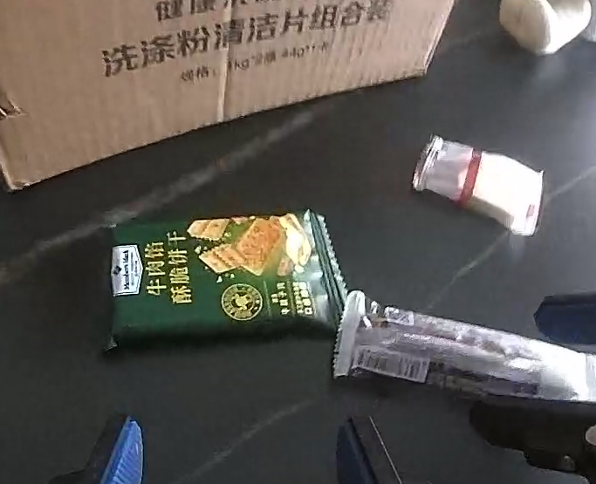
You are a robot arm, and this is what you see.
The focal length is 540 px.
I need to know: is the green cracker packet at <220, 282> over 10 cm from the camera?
yep
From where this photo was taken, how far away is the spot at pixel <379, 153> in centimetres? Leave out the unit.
25.3
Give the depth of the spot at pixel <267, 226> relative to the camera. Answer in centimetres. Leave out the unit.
20.4
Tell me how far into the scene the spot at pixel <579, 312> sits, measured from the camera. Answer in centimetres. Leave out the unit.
16.0
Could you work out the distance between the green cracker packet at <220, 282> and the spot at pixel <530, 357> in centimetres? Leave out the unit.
11.6
